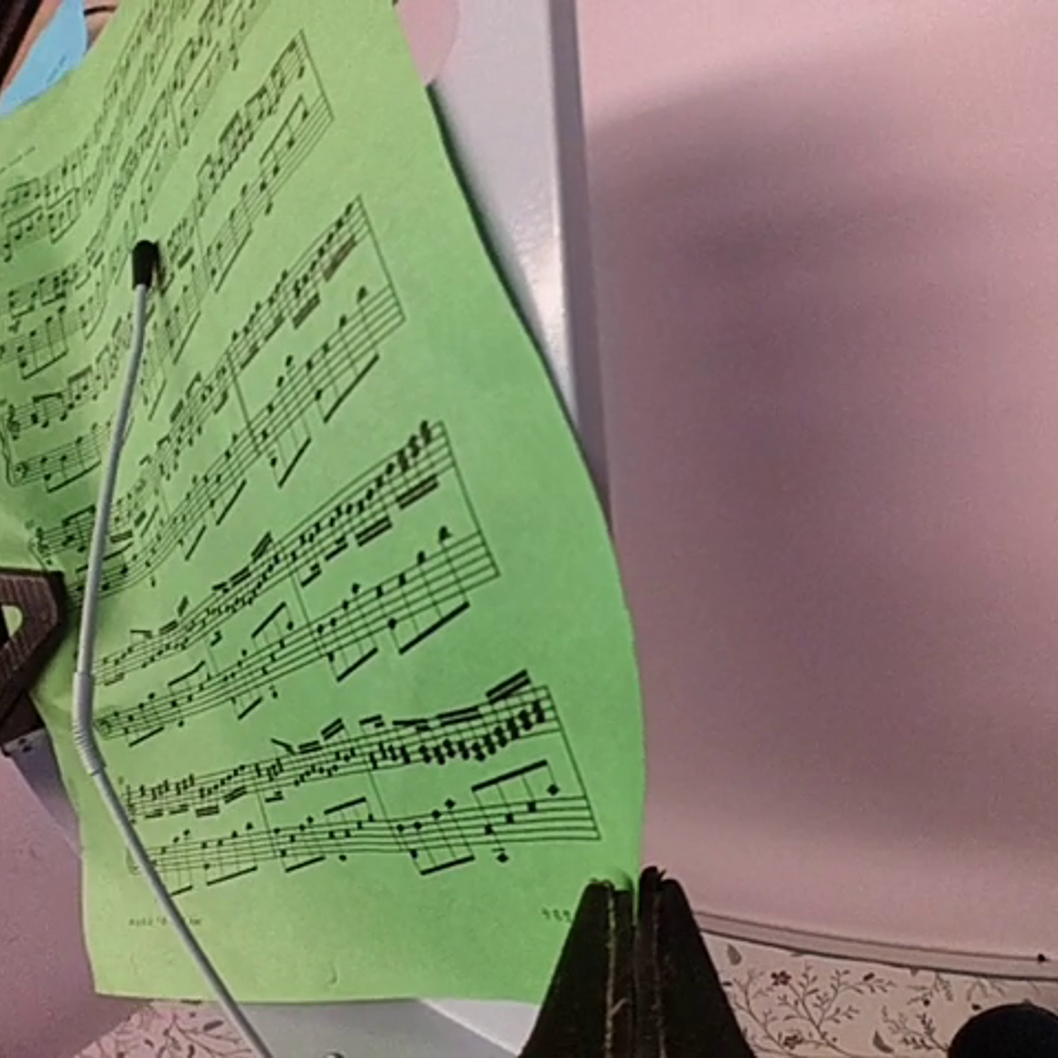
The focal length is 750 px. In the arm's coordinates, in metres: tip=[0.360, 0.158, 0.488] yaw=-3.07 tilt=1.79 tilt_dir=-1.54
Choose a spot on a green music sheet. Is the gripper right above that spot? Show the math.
Green music sheet: at (369, 699)
Going straight down, the gripper lands at: (635, 908)
Error right in the image ≈ -0.041 m
Error up in the image ≈ 0.030 m
Image right, in the arm's axes = (cos(yaw), sin(yaw)) = (cos(-3.07), sin(-3.07)) = (-0.997, -0.072)
Image up, in the arm's axes = (-sin(yaw), cos(yaw)) = (0.072, -0.997)
Move = error right * image right + error up * image up = -0.041 * (-0.997, -0.072) + 0.030 * (0.072, -0.997) = (0.043, -0.027) m
New position = tip + move = (0.360, 0.158) + (0.043, -0.027) = (0.403, 0.131) m
Distance to move = sqrt(0.043^2 + (-0.027)^2) = 0.051 m
Lined up (within 0.02 m)? 0.051 >= 0.02, so no
